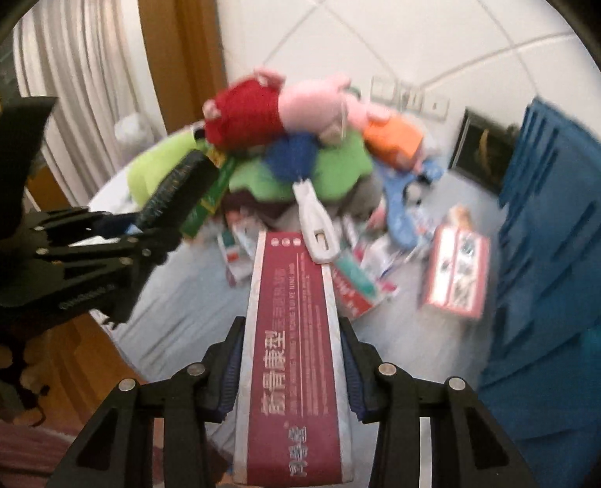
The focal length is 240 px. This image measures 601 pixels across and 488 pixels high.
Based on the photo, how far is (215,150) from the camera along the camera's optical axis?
0.930ft

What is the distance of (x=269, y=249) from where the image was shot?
0.150m

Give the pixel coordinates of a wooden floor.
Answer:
(82,365)

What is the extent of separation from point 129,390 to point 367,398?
0.082m

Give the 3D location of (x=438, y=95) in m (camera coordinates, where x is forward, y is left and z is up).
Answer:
(0.529, -0.409, 0.444)

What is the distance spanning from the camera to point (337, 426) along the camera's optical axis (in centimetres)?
6.9

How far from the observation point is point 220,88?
840 mm

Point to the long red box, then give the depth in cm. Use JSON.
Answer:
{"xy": [293, 365], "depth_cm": 9.1}

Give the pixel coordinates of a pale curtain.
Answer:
(82, 91)

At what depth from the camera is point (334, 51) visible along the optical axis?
548 millimetres

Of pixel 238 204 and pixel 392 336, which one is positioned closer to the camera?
pixel 392 336

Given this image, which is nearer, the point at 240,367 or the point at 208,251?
the point at 240,367

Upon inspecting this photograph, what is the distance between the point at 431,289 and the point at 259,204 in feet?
0.780

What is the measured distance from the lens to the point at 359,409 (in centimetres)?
6.5

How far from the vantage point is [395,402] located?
0.059m

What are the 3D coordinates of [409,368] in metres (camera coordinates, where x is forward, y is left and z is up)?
(0.248, -0.137, -0.152)

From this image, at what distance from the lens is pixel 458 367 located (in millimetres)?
239

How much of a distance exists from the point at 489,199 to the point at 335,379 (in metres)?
0.637

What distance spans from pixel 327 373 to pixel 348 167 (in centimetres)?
26.6
